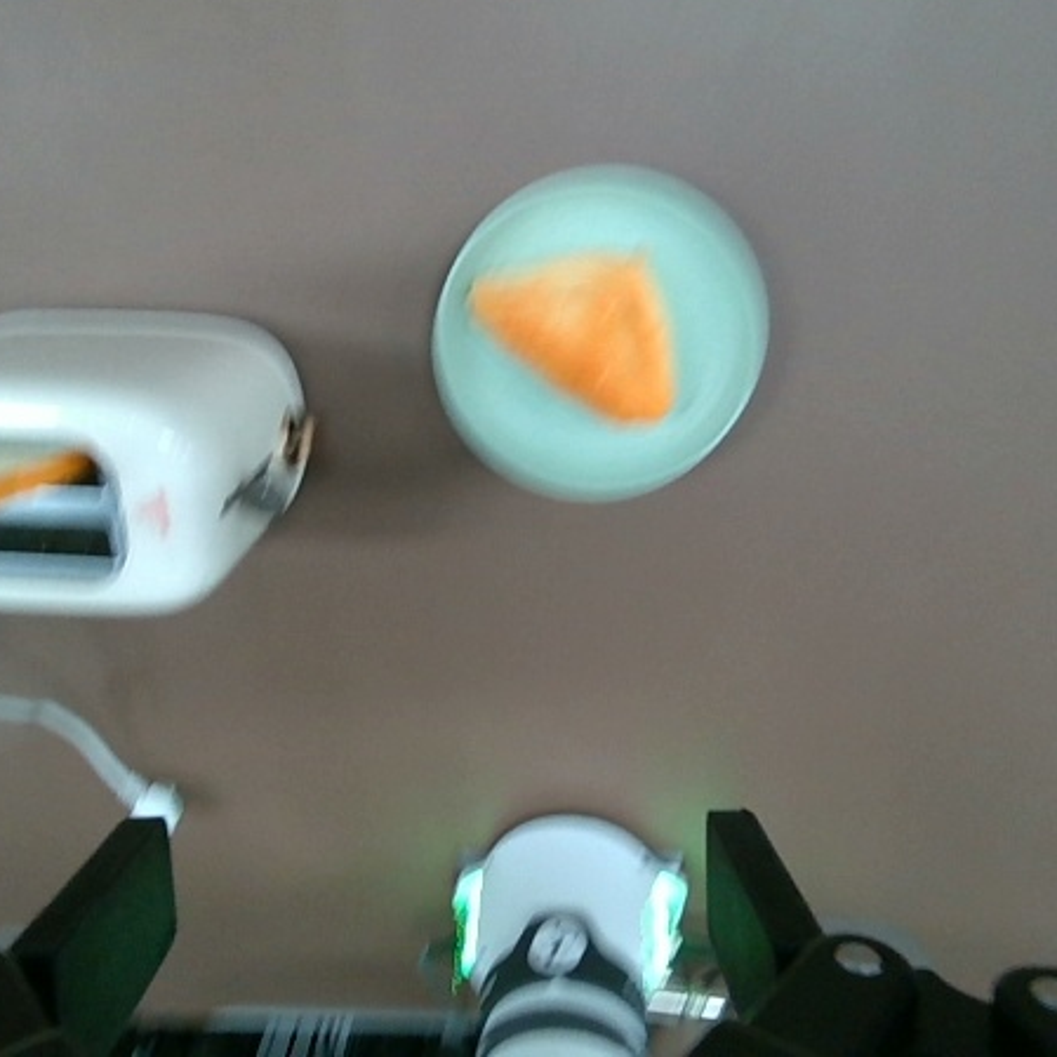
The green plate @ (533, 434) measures 8 inches across.
